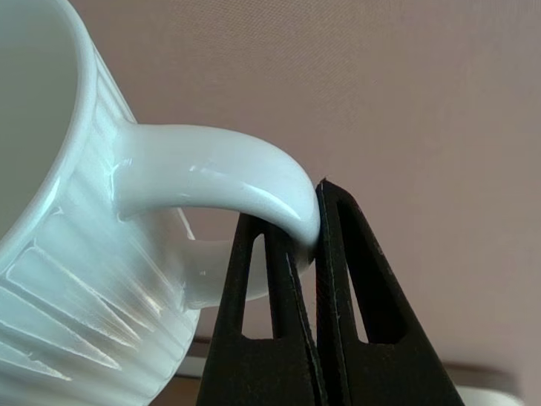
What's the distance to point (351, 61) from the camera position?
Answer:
9.5 in or so.
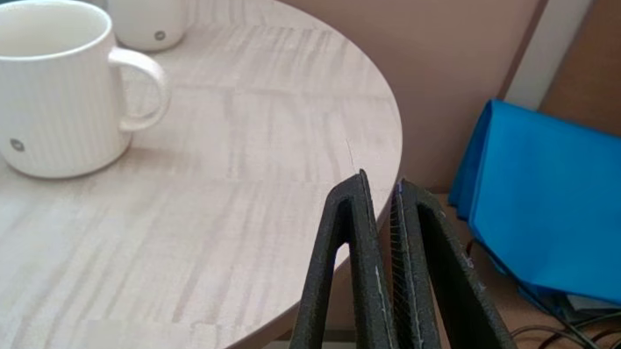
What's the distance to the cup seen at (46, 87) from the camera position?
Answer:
13.9 in or so.
